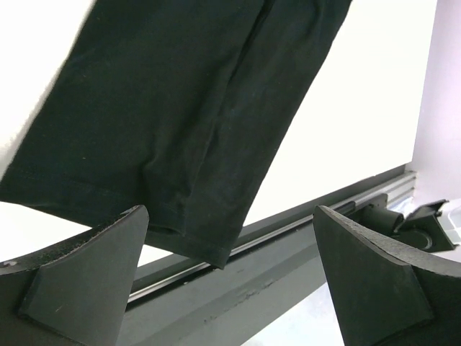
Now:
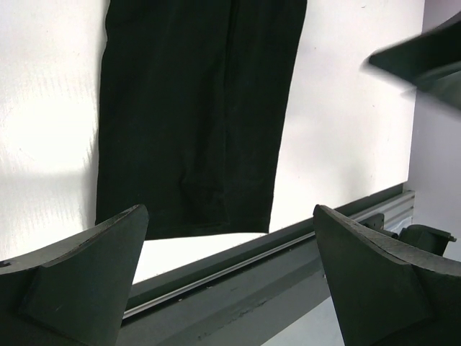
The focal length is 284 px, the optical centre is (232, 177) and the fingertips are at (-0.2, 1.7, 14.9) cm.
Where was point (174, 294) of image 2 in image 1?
[178, 277]
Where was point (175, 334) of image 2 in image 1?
[180, 318]
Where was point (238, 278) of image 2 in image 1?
[245, 260]
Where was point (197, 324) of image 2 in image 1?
[203, 307]
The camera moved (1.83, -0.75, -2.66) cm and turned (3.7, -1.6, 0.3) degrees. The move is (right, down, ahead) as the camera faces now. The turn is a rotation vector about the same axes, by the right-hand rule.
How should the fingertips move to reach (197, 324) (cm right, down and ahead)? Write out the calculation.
In image 1: (203, 307)
Lens distortion: small
Corrected for the turn = (203, 307) rotated by (-3.7, 1.6, -0.3) degrees = (211, 330)
Disparity in x = 211 - 197 = 14 px
Pixels from centre = 211 - 232 = -21 px
Depth = (focal length · move right - pixels from centre · move ahead) / disparity = (284 · 1.83 - (-21) · (-2.66)) / 14 = (519.72 - 55.86) / 14 = 463.86 / 14 = 33.1 cm
Right of the camera = (x - centre x) · depth / focal length = (197 - 232) · 33.1 / 284 = -4.1 cm
Down from the camera = (y - centre y) · depth / focal length = (324 - 177) · 33.1 / 284 = 17.1 cm
Offset = (right, down, depth) - fingertips = (-4.1, 17.1, 33.1) - (-0.2, 1.7, 14.9) = (-3.9, 15.4, 18.2) cm
Between the fingers? no
